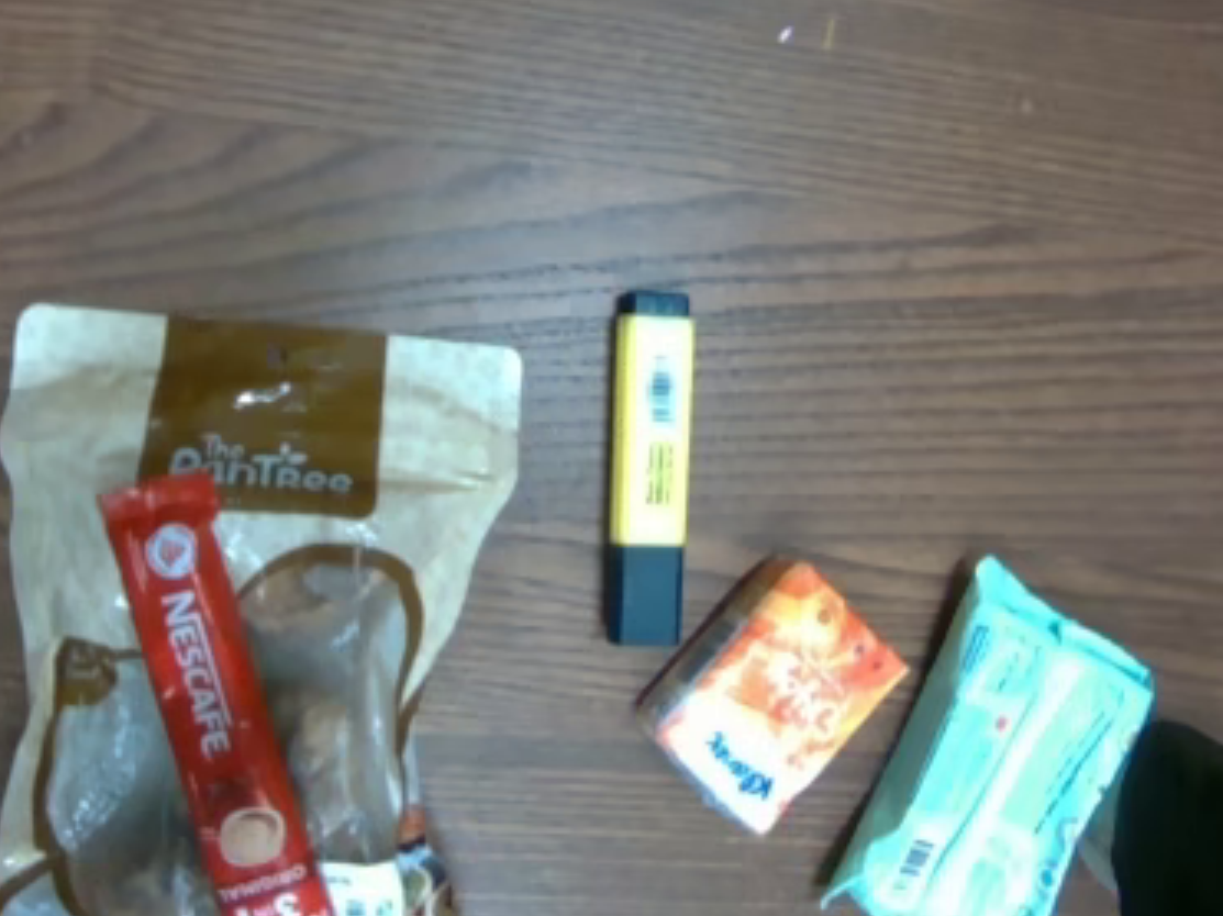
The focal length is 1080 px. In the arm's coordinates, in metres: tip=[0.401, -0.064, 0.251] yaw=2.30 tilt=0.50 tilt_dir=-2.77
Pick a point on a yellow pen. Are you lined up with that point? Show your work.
Yellow pen: pixel (651, 357)
Going straight down, the gripper lands at: (380, 520)
Offset right in the picture: about 0.087 m
Offset up in the picture: about 0.052 m
Picture right, in the arm's axes = (cos(yaw), sin(yaw)) = (cos(2.30), sin(2.30)) = (-0.666, 0.746)
Picture up, in the arm's axes = (-sin(yaw), cos(yaw)) = (-0.746, -0.666)
Move = offset right * picture right + offset up * picture up = 0.087 * (-0.666, 0.746) + 0.052 * (-0.746, -0.666) = (-0.097, 0.030) m
Target = tip + move = (0.401, -0.064) + (-0.097, 0.030) = (0.304, -0.034) m
Distance to move = sqrt((-0.097)^2 + 0.030^2) = 0.102 m
Lined up (within 0.02 m)? 0.102 >= 0.02, so no
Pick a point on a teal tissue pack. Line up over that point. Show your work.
Teal tissue pack: pixel (1033, 703)
Going straight down, the gripper lands at: (380, 520)
Offset right in the picture: about 0.220 m
Offset up in the picture: about -0.063 m
Picture right, in the arm's axes = (cos(yaw), sin(yaw)) = (cos(2.30), sin(2.30)) = (-0.666, 0.746)
Picture up, in the arm's axes = (-sin(yaw), cos(yaw)) = (-0.746, -0.666)
Move = offset right * picture right + offset up * picture up = 0.220 * (-0.666, 0.746) + (-0.063) * (-0.746, -0.666) = (-0.100, 0.206) m
Target = tip + move = (0.401, -0.064) + (-0.100, 0.206) = (0.301, 0.142) m
Distance to move = sqrt((-0.100)^2 + 0.206^2) = 0.229 m
Lined up before moving (within 0.02 m)? 0.229 >= 0.02, so no
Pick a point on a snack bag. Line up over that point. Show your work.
Snack bag: pixel (344, 429)
Going straight down, the gripper lands at: (380, 520)
Offset right in the picture: about -0.011 m
Offset up in the picture: about 0.027 m
Picture right, in the arm's axes = (cos(yaw), sin(yaw)) = (cos(2.30), sin(2.30)) = (-0.666, 0.746)
Picture up, in the arm's axes = (-sin(yaw), cos(yaw)) = (-0.746, -0.666)
Move = offset right * picture right + offset up * picture up = -0.011 * (-0.666, 0.746) + 0.027 * (-0.746, -0.666) = (-0.013, -0.026) m
Target = tip + move = (0.401, -0.064) + (-0.013, -0.026) = (0.388, -0.090) m
Distance to move = sqrt((-0.013)^2 + (-0.026)^2) = 0.029 m
Lined up before moving (within 0.02 m)? 0.029 >= 0.02, so no
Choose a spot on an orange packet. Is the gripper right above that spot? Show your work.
Orange packet: pixel (782, 670)
Going straight down, the gripper lands at: (380, 520)
Offset right in the picture: about 0.129 m
Offset up in the picture: about -0.048 m
Picture right, in the arm's axes = (cos(yaw), sin(yaw)) = (cos(2.30), sin(2.30)) = (-0.666, 0.746)
Picture up, in the arm's axes = (-sin(yaw), cos(yaw)) = (-0.746, -0.666)
Move = offset right * picture right + offset up * picture up = 0.129 * (-0.666, 0.746) + (-0.048) * (-0.746, -0.666) = (-0.050, 0.128) m
Target = tip + move = (0.401, -0.064) + (-0.050, 0.128) = (0.351, 0.064) m
Distance to move = sqrt((-0.050)^2 + 0.128^2) = 0.137 m
Lined up (within 0.02 m)? 0.137 >= 0.02, so no
